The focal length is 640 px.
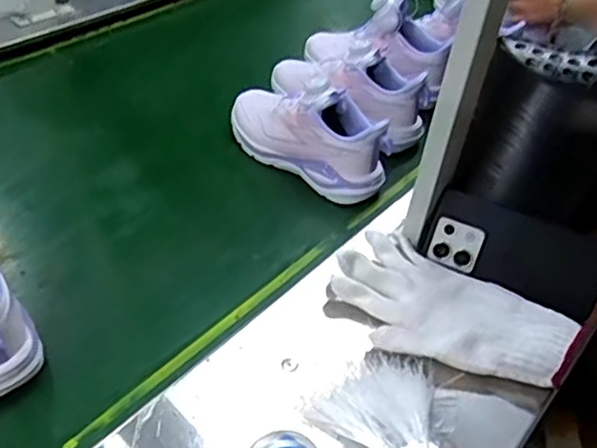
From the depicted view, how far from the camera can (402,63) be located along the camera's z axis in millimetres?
878

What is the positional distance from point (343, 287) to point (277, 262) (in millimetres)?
111

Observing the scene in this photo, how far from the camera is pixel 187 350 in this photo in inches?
21.99

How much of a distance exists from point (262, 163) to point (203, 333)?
0.27 m

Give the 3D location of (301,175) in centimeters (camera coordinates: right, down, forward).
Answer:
(0.4, -5.7, 75.5)

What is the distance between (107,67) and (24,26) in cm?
16.1

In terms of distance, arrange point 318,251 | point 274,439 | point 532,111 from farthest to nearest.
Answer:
point 318,251 → point 532,111 → point 274,439

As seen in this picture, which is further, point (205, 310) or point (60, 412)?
point (205, 310)

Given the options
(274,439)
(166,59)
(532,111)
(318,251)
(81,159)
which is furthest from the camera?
(166,59)

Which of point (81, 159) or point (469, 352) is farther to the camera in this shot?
point (81, 159)

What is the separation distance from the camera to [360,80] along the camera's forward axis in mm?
783

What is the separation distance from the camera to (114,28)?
991 mm

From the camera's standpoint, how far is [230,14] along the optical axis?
1.07 m

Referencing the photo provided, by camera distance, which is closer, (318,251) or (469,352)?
(469,352)

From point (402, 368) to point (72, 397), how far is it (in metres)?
0.27

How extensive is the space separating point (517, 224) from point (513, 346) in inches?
4.82

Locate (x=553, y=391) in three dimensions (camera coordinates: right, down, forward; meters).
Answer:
(0.210, 0.138, 0.527)

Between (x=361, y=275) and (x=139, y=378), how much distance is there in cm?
21.6

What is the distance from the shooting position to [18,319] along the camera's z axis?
20.27 inches

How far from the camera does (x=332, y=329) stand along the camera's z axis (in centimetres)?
58.3

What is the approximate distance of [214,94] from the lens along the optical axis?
88.0 cm

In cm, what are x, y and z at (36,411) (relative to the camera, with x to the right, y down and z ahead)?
(-20.9, 15.0, 51.2)

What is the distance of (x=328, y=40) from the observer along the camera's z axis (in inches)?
36.65
